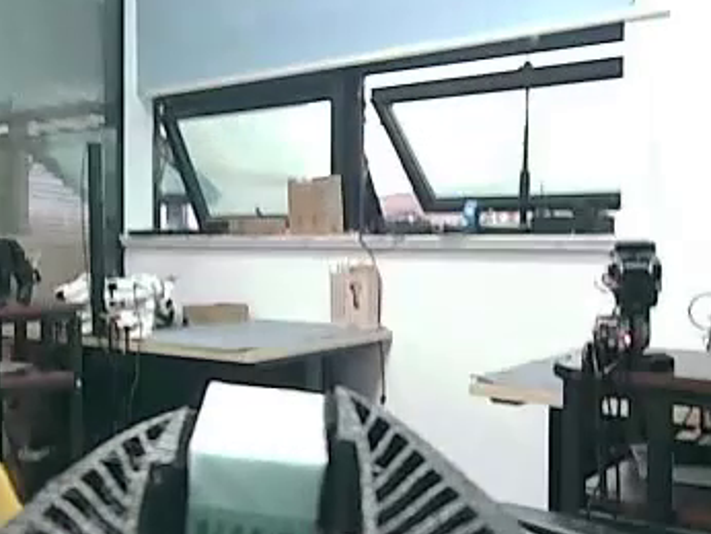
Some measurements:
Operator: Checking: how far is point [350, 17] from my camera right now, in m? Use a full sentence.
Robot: From where the picture was taken, point [350, 17] is about 2.582 metres away.
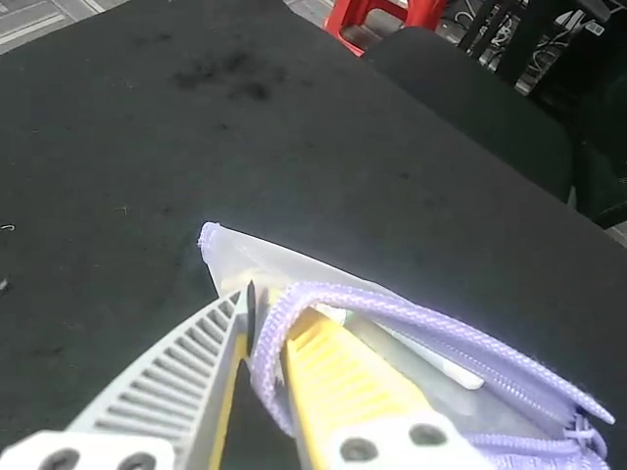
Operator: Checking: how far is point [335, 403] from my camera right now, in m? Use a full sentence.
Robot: From where the picture was taken, point [335, 403] is about 0.090 metres away.
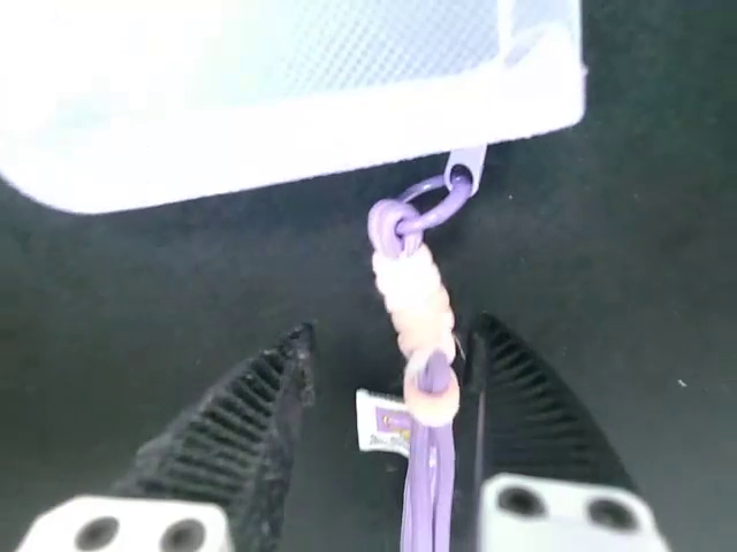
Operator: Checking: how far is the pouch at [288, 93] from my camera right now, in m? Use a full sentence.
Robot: From where the picture was taken, the pouch at [288, 93] is about 0.122 metres away.
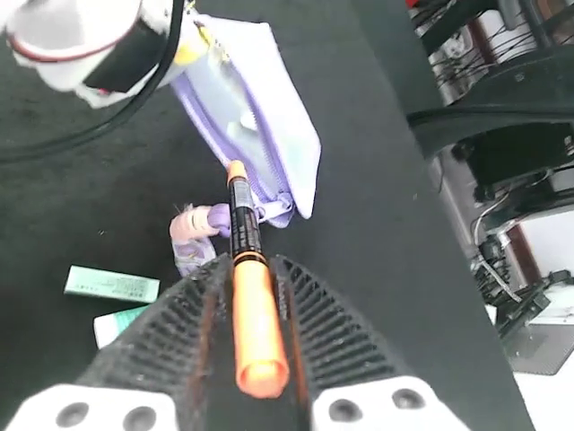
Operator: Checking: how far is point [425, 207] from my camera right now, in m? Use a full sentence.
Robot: From where the picture was taken, point [425, 207] is about 0.466 metres away.
